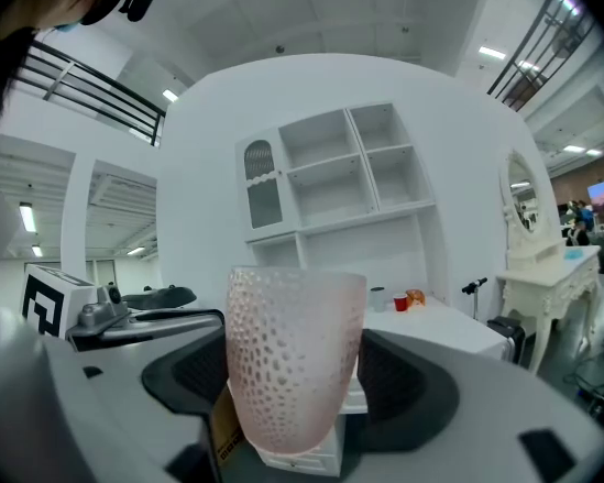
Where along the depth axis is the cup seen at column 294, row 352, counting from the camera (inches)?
The cup seen at column 294, row 352 sits about 2.1 inches away.
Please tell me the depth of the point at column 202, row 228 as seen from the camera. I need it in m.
Close to 1.288 metres.
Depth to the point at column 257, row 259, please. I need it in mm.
It's roughly 921 millimetres from the lens.
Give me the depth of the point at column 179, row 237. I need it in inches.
I'd estimate 53.7 inches.
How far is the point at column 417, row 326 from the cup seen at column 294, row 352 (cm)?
~77.0 centimetres
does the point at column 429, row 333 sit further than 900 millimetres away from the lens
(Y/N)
N
